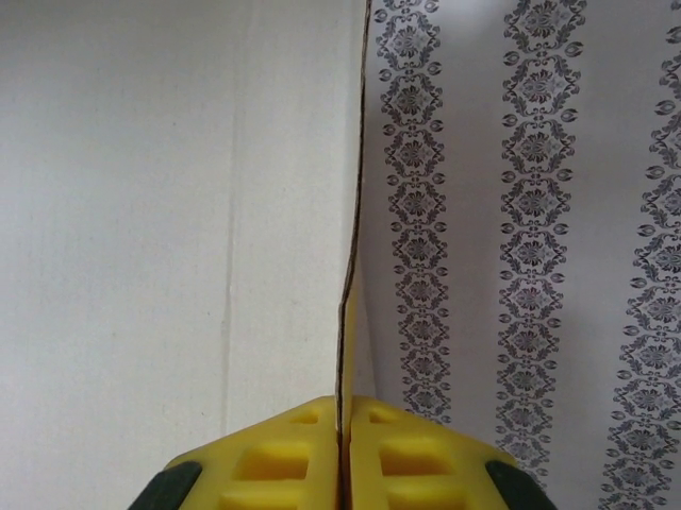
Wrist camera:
Report the depth value at point (360, 446). No need to be exact. Tell me briefly. Along the camera's viewing axis, point (360, 446) is 3 inches out.
Find the distance between point (605, 284) and the camera. No need to be exact. Tell me briefly. The image puts point (605, 284) at a depth of 18 inches.
From point (605, 284), how far is point (542, 169)? No need to be exact. Tell me briefly. The straight-line distance between point (605, 284) and point (542, 169) is 6 inches.
